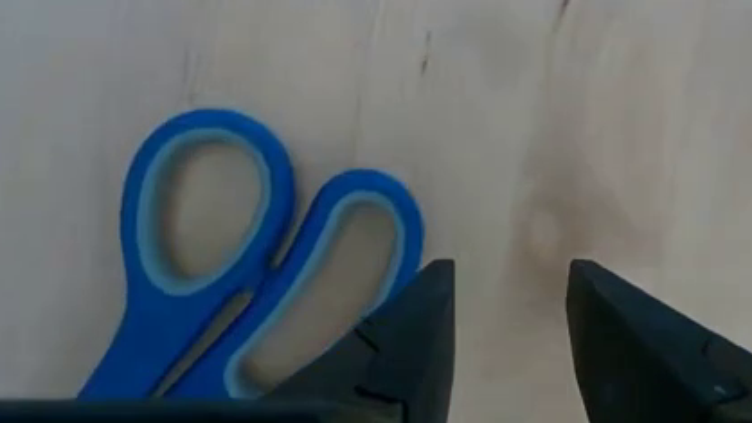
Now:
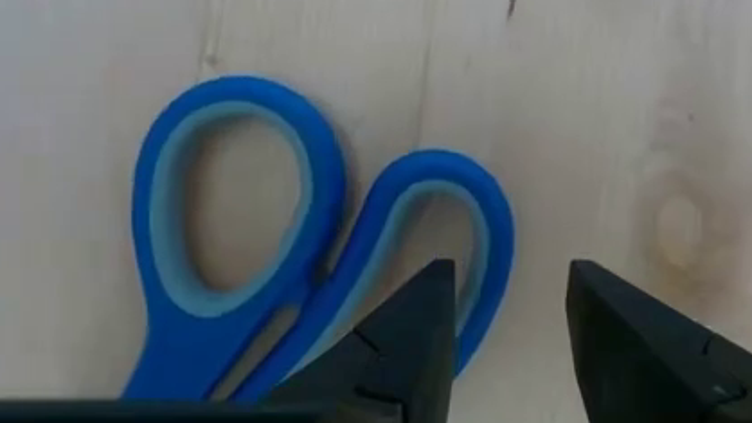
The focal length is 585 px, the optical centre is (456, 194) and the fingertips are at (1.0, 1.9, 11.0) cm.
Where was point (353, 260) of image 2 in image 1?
[299, 253]
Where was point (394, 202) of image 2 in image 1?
[333, 208]
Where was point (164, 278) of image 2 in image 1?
[145, 264]
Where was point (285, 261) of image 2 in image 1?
[244, 253]
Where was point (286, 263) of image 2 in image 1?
[246, 255]
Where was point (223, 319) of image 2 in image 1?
[192, 298]
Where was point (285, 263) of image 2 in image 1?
[244, 255]
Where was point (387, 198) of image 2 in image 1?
[328, 205]
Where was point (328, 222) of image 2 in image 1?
[280, 223]
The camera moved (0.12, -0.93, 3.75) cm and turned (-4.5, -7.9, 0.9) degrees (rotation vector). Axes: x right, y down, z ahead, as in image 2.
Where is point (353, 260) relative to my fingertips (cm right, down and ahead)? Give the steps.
Match in image 1: (299, 253)
Lens distortion: small
Without the rotation = (299, 253) rotated by (4.5, 7.9, -0.9) degrees = (384, 208)
Shift in y = 208 - 260 = -52 px
Pixels from centre = 208 - 194 = 14 px
Depth = (focal length * move down - pixels from centre * move ahead) / shift = (585 * (-0.93) - 14 * 3.75) / (-52) = (-544.05 - 52.5) / (-52) = -596.55 / (-52) = 11.5 cm
Right of the camera = (x - centre x) * depth / focal length = (353 - 456) * 11.5 / 585 = -2.0 cm
Down from the camera = (y - centre y) * depth / focal length = (260 - 194) * 11.5 / 585 = 1.3 cm
From the fingertips = (right, down, depth) - fingertips = (-2.0, 1.3, 11.5) - (1.0, 1.9, 11.0) = (-3.0, -0.6, 0.5) cm
Would the fingertips close on that exact spot? maybe
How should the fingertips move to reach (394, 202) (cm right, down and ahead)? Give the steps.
Match in image 1: (333, 208)
Lens distortion: small
Without the rotation = (333, 208) rotated by (4.5, 7.9, -0.9) degrees = (415, 163)
Shift in y = 163 - 202 = -39 px
Pixels from centre = 163 - 194 = -31 px
Depth = (focal length * move down - pixels from centre * move ahead) / shift = (585 * (-0.93) - (-31) * 3.75) / (-39) = (-544.05 - (-116.25)) / (-39) = -427.8 / (-39) = 11.0 cm
Right of the camera = (x - centre x) * depth / focal length = (394 - 456) * 11.0 / 585 = -1.2 cm
Down from the camera = (y - centre y) * depth / focal length = (202 - 194) * 11.0 / 585 = 0.2 cm
From the fingertips = (right, down, depth) - fingertips = (-1.2, 0.2, 11.0) - (1.0, 1.9, 11.0) = (-2.2, -1.7, 0.0) cm
Would the fingertips close on that exact spot? maybe
